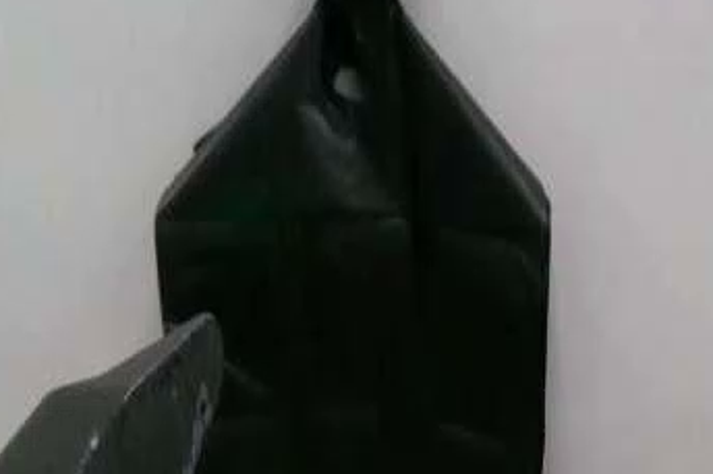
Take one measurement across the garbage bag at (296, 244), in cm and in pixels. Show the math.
Physical span ≈ 28.9 cm
Opposite edges: (155, 239), (549, 253)
Span in the image = √((549 − 155)² + (253 − 239)²) = 394 px
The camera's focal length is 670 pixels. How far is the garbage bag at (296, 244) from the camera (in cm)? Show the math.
Distance from the camera = focal length × physical span / span in the image = 670 × 28.9 / 394 = 49.1 cm
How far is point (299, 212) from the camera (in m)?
0.501
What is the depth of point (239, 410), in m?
0.534
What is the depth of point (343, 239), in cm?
50.5
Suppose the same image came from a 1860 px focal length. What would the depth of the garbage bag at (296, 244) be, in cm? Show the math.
Distance from the camera = focal length × physical span / span in the image = 1860 × 28.9 / 394 = 136.4 cm
